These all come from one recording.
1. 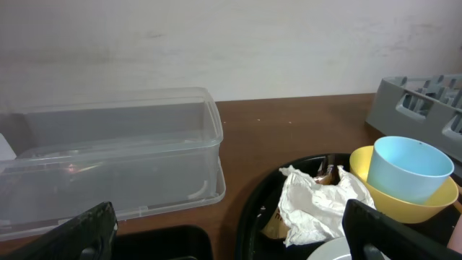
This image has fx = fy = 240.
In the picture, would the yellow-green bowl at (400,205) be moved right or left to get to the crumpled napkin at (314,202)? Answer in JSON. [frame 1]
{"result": "left"}

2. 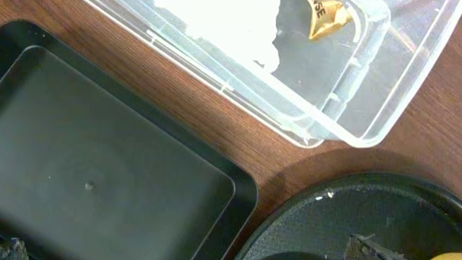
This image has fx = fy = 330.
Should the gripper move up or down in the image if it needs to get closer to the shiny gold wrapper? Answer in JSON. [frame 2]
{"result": "up"}

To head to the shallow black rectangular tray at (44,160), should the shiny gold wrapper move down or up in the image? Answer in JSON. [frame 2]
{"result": "down"}

